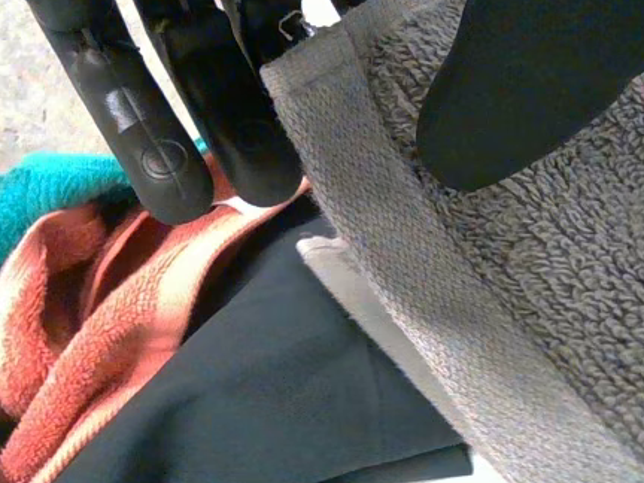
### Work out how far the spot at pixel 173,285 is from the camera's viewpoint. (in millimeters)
Roughly 229 mm from the viewpoint.

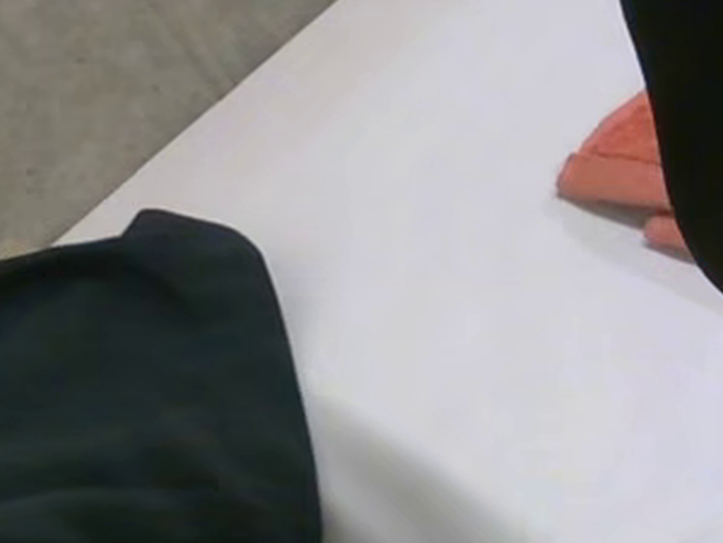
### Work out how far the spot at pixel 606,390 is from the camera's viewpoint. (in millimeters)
Roughly 276 mm from the viewpoint.

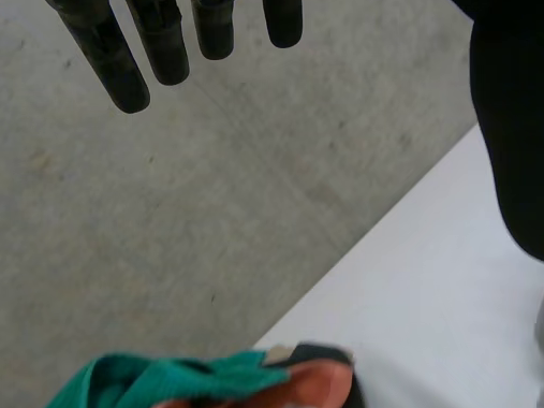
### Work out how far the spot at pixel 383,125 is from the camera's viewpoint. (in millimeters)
Roughly 723 mm from the viewpoint.

